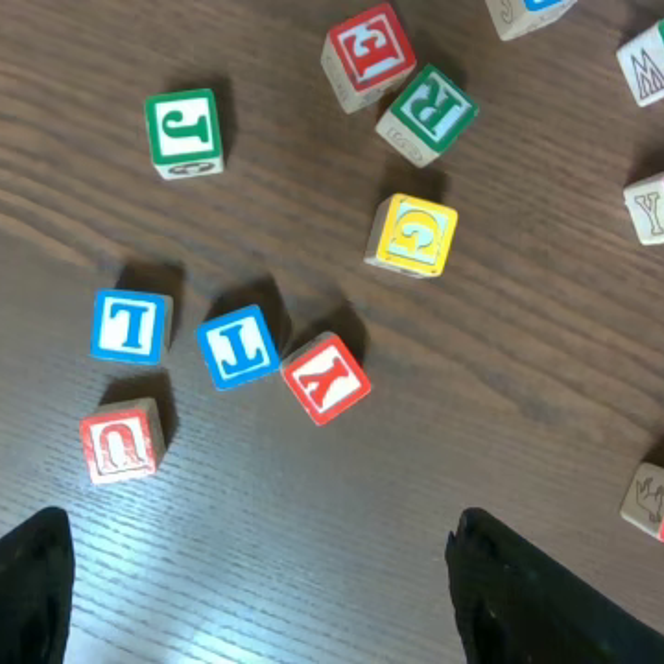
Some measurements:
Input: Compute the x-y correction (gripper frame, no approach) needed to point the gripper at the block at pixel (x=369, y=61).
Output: Move the gripper 4.8 centimeters right and 6.4 centimeters up.
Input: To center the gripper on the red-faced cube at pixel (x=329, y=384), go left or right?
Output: Should be right.
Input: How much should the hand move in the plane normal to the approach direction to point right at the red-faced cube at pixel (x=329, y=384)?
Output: Go 3.2 centimeters right and 6.5 centimeters down.
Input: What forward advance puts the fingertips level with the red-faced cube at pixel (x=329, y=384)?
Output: About 15.6 centimeters, forward only.
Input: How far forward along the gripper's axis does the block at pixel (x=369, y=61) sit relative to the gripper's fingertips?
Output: 21.0 centimeters along the approach axis.
